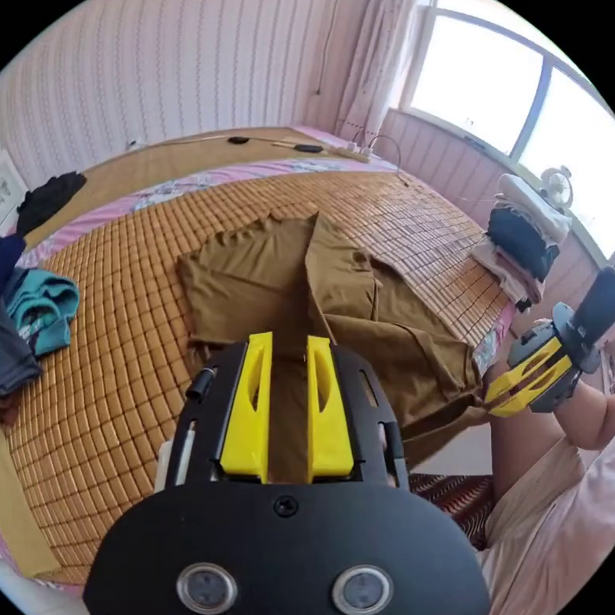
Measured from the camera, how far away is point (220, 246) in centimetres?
45.0

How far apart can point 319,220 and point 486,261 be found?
58.2 cm

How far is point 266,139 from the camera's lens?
1.08 meters

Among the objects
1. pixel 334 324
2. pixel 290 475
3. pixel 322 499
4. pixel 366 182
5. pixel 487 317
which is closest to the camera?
pixel 322 499

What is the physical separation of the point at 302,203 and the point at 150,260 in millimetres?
442

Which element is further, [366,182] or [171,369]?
[366,182]

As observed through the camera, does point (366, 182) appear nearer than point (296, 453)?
No

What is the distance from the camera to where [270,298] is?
1.251 ft

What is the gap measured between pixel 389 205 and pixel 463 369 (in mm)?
615

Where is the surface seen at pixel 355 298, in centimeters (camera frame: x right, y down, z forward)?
(9.2, -1.7, 41.2)

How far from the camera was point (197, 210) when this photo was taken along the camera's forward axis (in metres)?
0.53

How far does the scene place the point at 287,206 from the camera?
1.959 feet

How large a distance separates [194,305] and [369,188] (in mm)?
793

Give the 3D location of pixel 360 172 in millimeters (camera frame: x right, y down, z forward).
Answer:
(248, -630, 910)

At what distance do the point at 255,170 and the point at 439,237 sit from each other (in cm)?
71.2

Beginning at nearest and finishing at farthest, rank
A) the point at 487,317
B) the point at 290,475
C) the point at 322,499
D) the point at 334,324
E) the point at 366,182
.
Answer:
the point at 322,499
the point at 290,475
the point at 334,324
the point at 487,317
the point at 366,182

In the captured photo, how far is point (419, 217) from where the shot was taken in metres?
0.73

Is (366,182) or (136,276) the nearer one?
(136,276)

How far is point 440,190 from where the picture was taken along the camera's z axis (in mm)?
1325

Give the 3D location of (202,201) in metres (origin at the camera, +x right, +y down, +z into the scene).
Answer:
(-0.303, -0.320, 0.566)

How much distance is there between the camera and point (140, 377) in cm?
25.7

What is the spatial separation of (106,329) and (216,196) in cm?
48.6

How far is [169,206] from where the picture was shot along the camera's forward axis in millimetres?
540
